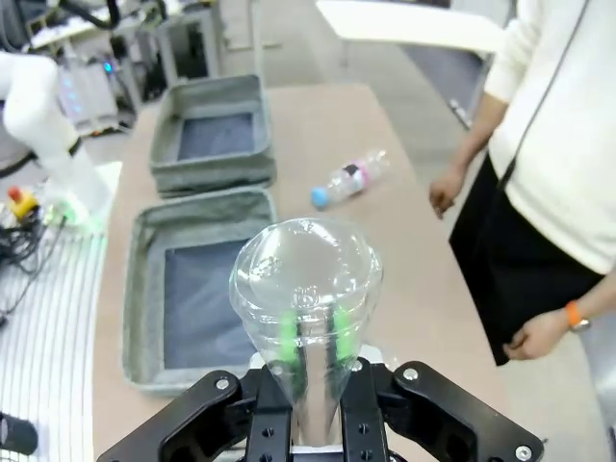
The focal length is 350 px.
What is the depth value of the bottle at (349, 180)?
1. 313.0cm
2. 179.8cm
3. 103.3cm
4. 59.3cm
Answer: 4
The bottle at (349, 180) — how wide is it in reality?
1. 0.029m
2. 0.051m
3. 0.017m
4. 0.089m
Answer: 2
